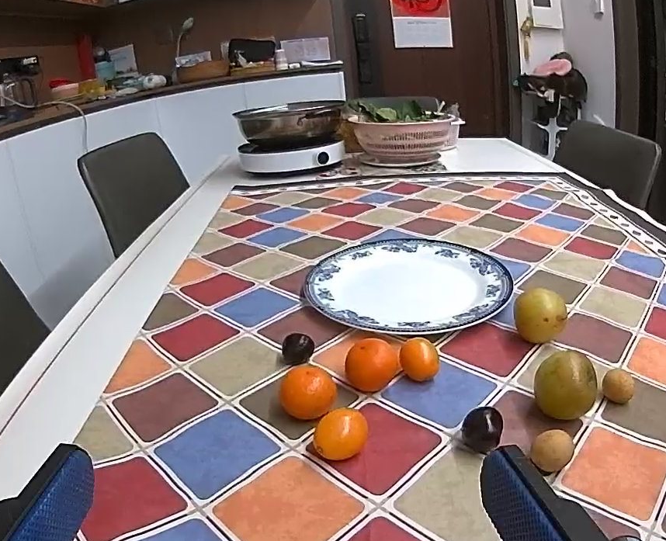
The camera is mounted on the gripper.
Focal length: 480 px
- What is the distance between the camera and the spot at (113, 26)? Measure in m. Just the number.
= 2.14
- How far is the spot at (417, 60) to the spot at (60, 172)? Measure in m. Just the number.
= 1.97
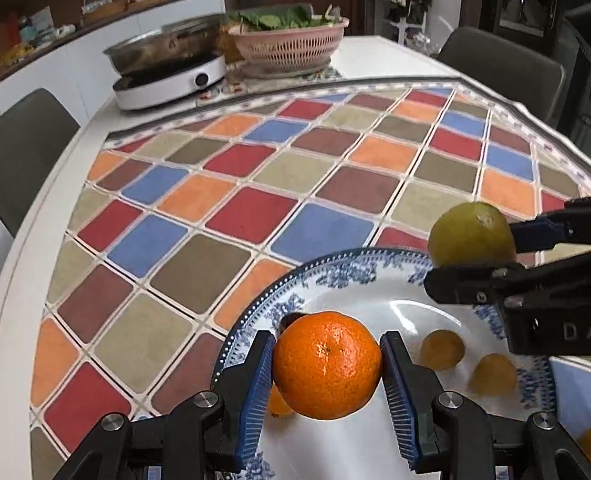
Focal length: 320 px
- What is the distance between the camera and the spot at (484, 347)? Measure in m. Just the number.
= 0.18
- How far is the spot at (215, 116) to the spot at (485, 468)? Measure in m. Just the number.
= 0.53
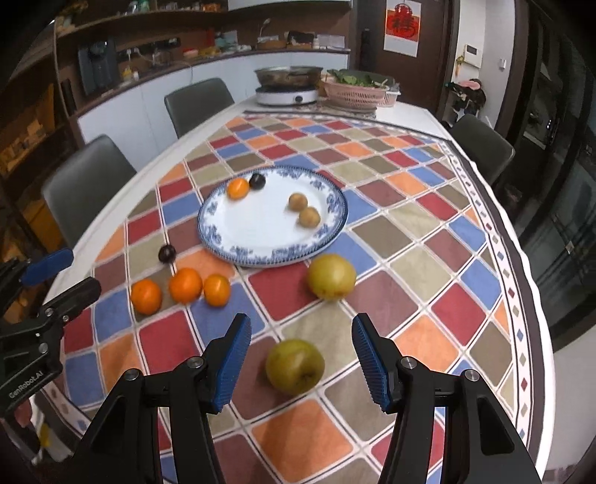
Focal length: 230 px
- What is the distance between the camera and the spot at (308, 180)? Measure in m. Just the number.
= 0.37
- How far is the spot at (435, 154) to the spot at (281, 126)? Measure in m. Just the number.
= 0.43
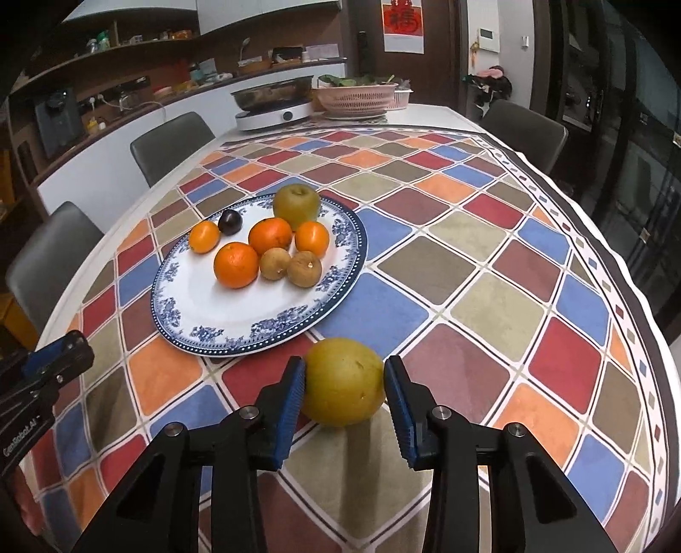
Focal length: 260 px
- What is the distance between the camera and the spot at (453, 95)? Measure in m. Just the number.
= 1.65
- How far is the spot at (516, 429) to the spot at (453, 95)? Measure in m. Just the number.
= 2.53
